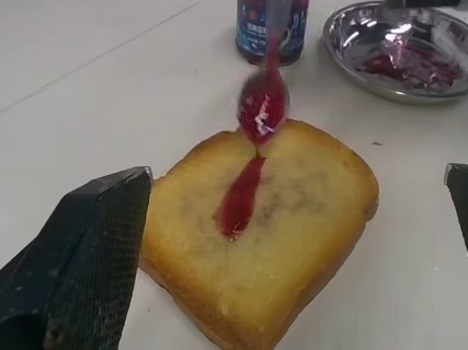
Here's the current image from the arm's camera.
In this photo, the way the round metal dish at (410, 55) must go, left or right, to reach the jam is left.
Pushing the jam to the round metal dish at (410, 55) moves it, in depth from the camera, farther
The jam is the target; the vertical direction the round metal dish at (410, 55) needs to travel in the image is down.
